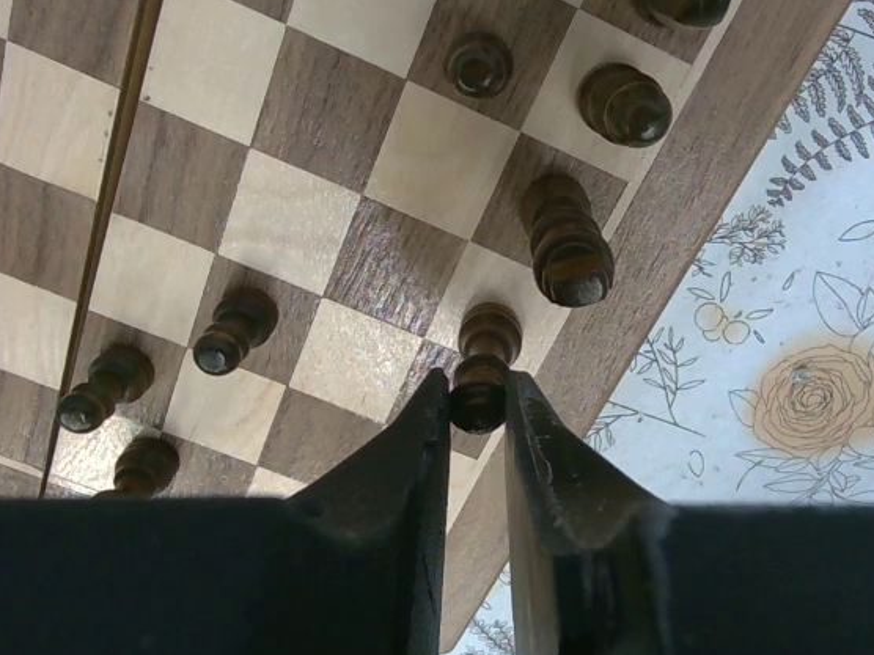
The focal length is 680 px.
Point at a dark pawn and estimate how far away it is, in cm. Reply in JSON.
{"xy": [118, 382], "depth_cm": 18.2}
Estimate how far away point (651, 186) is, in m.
0.17
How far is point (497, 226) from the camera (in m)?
0.17
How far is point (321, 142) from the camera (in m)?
0.17
